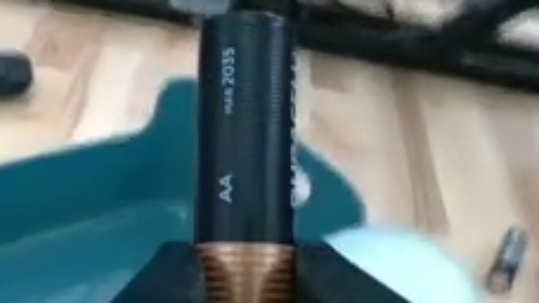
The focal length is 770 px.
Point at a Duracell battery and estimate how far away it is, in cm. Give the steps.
Position in the image: (244, 188)
Edges: (197, 193), (292, 194)
Size in the image = √((292 - 197)² + (194 - 193)²) = 95 px
Actual size ≈ 1.2 cm
Depth = focal length · actual size / size in the image = 770 · 1.2 / 95 = 9.7 cm
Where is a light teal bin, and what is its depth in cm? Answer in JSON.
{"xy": [3, 247], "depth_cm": 38.8}
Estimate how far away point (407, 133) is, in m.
0.555
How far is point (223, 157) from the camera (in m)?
0.101
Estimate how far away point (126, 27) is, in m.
0.631
